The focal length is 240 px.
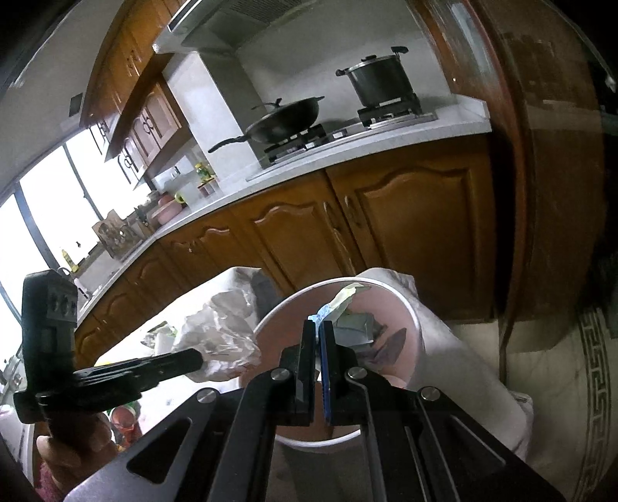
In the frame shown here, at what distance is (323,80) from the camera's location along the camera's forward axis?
2.828ft

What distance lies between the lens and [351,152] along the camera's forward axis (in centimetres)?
54.2

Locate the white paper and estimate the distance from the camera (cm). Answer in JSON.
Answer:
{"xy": [219, 340], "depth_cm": 17.4}

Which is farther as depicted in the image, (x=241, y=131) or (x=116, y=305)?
(x=116, y=305)

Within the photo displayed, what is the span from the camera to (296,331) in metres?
0.317

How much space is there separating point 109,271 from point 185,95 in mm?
1435

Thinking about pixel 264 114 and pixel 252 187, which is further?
pixel 264 114

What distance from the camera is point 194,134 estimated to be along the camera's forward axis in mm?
1057

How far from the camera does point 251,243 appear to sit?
975 mm

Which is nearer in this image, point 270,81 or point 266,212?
point 266,212

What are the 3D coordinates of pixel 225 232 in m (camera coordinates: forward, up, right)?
(0.998, 0.145, -0.391)

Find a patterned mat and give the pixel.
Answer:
(595, 370)

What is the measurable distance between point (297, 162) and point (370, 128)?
249 mm

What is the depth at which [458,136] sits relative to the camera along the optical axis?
411 millimetres

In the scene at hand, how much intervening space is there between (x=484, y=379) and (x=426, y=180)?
471mm

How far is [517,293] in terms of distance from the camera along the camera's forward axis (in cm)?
48.6

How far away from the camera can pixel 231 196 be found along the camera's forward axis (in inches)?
32.60

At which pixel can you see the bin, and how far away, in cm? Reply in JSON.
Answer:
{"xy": [413, 316], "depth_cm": 20.2}

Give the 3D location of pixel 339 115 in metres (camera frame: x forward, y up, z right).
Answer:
(0.964, 0.707, 0.121)

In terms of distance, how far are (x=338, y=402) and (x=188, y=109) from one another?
4.676 ft
